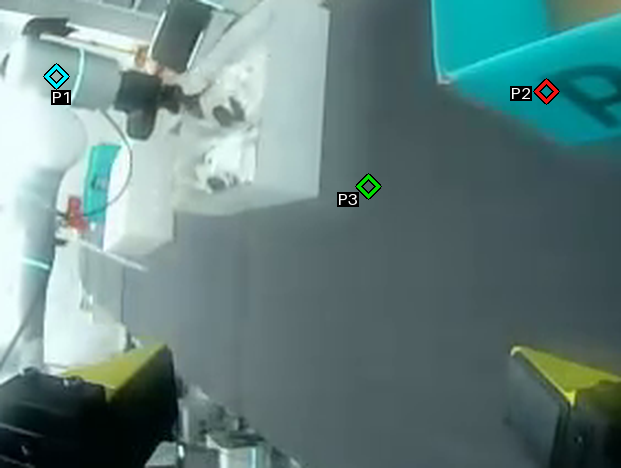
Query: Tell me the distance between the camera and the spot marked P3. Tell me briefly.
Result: Approximately 54.0 centimeters.
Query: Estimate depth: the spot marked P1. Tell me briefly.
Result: That's 62.1 centimeters.
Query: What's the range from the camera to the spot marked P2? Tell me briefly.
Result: It's about 23.2 centimeters away.
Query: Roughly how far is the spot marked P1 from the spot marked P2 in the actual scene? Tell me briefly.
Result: About 68.2 centimeters, straight-line.
